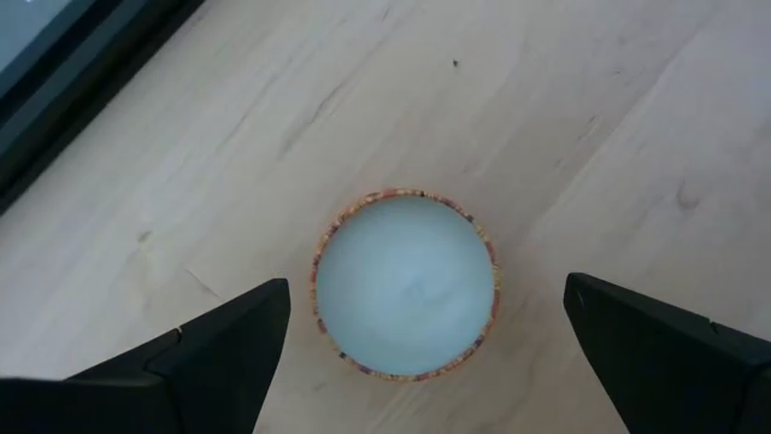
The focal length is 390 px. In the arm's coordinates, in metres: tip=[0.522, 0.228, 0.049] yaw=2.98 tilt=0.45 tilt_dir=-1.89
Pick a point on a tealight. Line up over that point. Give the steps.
Tealight: at (406, 283)
Going straight down, the gripper lands at: (417, 285)
Gap right in the picture ≈ -0.004 m
Gap up in the picture ≈ 0.000 m
Picture right, in the arm's axes = (cos(yaw), sin(yaw)) = (cos(2.98), sin(2.98)) = (-0.987, 0.161)
Picture up, in the arm's axes = (-sin(yaw), cos(yaw)) = (-0.161, -0.987)
Move = gap right × picture right + gap up × picture up = -0.004 × (-0.987, 0.161) + 0.000 × (-0.161, -0.987) = (0.004, -0.001) m
Target = tip + move = (0.522, 0.228) + (0.004, -0.001) = (0.526, 0.227) m
Length of the move = √(0.004² + (-0.001)²) = 0.004 m
Lined up to begin with (within 0.02 m)? 0.004 < 0.02, so yes
